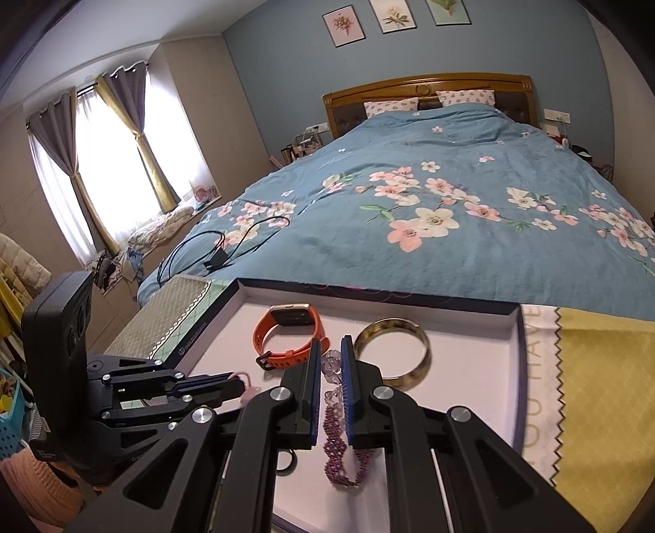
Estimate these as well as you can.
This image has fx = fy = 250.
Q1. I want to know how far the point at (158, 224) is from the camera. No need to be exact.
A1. approx. 1.82 m

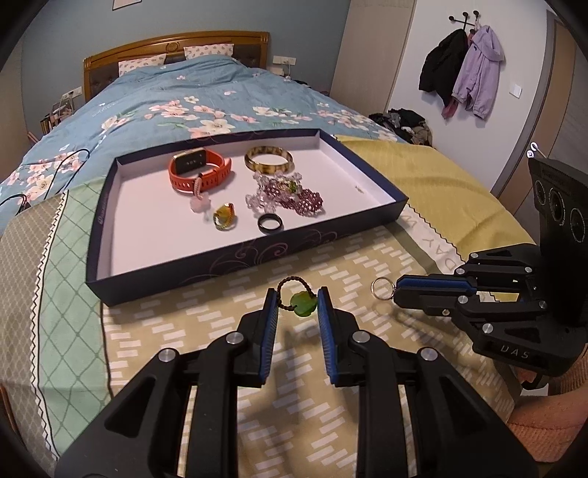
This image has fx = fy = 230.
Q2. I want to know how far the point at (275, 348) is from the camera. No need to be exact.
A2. approx. 0.13 m

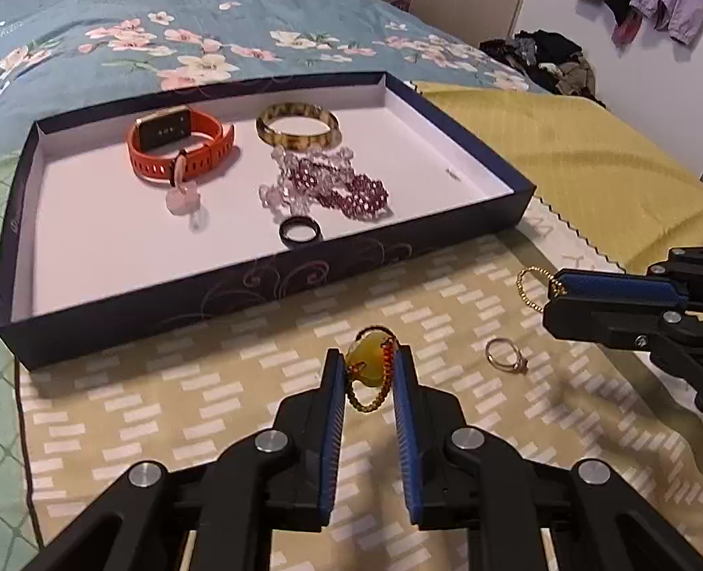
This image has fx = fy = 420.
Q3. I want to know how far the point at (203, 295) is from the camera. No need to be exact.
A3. approx. 0.16 m

